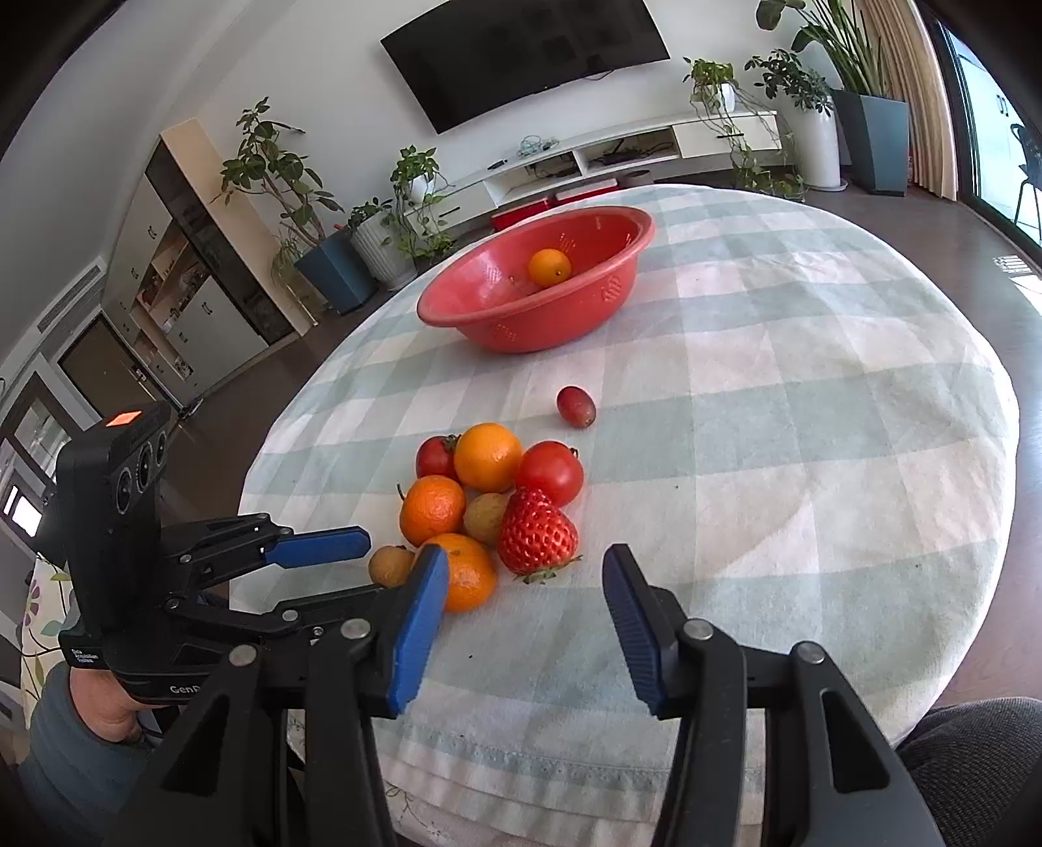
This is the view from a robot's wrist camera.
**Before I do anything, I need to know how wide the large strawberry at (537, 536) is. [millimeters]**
32 millimeters

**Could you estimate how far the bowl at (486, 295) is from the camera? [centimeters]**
35.7 centimeters

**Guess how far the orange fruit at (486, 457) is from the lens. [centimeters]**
20.2 centimeters

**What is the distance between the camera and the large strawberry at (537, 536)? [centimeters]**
15.4 centimeters

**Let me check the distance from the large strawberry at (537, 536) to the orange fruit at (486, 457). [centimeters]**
6.2 centimeters

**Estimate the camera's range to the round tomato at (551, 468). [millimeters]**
180 millimeters

